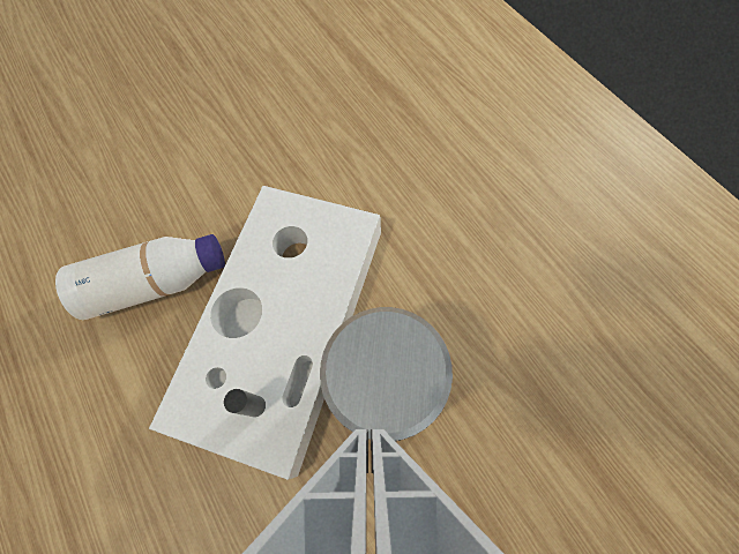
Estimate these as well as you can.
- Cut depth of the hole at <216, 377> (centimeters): 1.4
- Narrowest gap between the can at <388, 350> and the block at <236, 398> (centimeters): 0.9
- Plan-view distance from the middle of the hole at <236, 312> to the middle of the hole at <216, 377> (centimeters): 5.1
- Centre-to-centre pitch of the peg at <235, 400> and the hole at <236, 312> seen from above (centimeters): 7.4
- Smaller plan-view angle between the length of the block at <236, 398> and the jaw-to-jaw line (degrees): 72
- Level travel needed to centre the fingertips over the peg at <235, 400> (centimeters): 9.3
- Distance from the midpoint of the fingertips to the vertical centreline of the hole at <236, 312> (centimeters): 14.6
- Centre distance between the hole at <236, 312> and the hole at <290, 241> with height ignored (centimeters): 7.1
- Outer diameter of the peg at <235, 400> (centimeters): 1.5
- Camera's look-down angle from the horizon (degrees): 68
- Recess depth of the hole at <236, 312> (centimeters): 2.8
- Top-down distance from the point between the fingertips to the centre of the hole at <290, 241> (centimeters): 17.1
